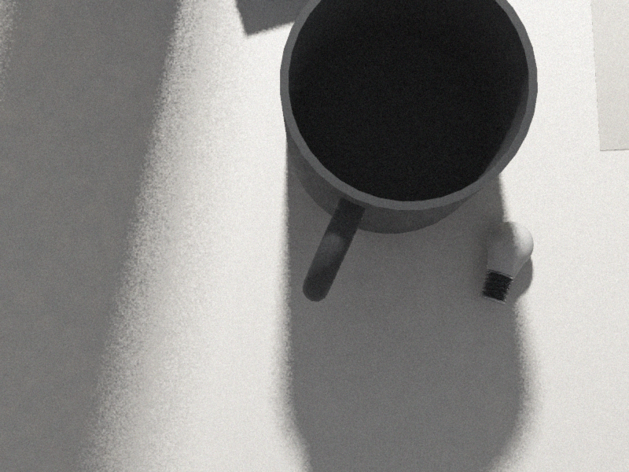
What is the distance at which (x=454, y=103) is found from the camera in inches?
21.02

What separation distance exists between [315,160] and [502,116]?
3.82 inches

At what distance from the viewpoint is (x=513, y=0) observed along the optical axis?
0.54 meters

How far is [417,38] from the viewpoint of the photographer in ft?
1.76

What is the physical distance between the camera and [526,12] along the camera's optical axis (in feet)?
1.77

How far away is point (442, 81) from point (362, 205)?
11.7 cm

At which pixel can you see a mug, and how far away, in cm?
(401,112), 53.4 cm

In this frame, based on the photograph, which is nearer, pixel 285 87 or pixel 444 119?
pixel 285 87

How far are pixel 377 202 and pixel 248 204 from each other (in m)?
0.12

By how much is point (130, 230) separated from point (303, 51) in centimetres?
11.9

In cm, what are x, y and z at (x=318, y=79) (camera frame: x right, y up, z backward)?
(0.2, 6.6, -53.5)

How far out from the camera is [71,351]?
53.1 centimetres

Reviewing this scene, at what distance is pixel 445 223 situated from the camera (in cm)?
53.4

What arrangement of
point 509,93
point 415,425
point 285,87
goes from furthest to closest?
point 415,425 → point 509,93 → point 285,87

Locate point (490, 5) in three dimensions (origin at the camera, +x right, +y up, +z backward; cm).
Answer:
(6.1, 8.0, -44.0)

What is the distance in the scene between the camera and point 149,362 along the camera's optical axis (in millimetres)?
530

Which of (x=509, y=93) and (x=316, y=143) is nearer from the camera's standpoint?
(x=509, y=93)

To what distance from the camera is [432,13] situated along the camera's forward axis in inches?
19.32
